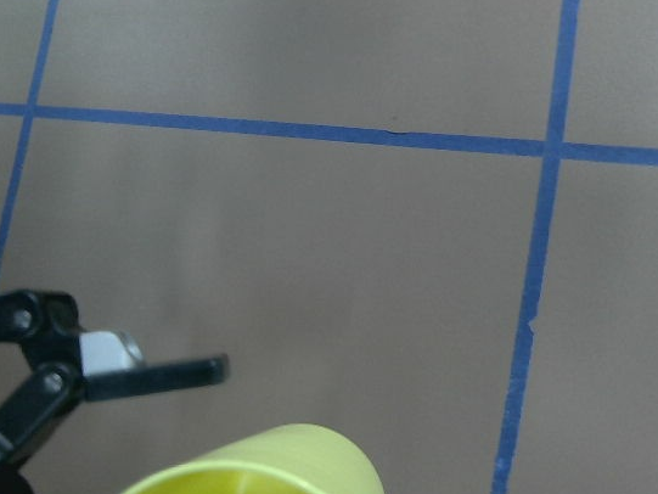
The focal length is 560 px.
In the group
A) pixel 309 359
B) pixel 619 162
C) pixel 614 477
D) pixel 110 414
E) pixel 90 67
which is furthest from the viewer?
pixel 90 67

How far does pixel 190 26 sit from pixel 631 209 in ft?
1.057

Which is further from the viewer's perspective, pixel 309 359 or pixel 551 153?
pixel 309 359

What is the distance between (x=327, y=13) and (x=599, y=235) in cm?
22.6

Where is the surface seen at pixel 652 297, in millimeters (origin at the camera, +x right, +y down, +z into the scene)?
(176, 27, 300)

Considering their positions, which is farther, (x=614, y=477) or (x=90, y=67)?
(x=90, y=67)

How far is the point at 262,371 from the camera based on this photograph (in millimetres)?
363

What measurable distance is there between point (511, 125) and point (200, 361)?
23.0cm

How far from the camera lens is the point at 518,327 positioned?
1.045ft

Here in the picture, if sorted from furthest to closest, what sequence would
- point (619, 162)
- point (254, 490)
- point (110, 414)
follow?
point (110, 414) → point (619, 162) → point (254, 490)

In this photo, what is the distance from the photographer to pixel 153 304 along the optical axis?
1.291 feet

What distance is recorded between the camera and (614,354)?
30.1cm

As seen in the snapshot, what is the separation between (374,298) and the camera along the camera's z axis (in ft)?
1.137

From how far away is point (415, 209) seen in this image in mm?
346

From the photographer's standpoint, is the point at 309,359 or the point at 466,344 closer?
the point at 466,344

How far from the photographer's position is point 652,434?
291 mm

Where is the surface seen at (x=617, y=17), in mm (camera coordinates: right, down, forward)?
(168, -134, 325)

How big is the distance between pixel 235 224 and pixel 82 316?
13.5 centimetres

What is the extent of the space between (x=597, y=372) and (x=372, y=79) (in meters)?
0.223

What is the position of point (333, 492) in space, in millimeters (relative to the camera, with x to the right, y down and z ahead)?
(1, 58, 132)

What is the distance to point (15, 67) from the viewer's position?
0.462 meters

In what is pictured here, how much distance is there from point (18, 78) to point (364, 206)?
0.310 metres

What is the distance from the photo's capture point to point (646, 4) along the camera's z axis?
32.1cm
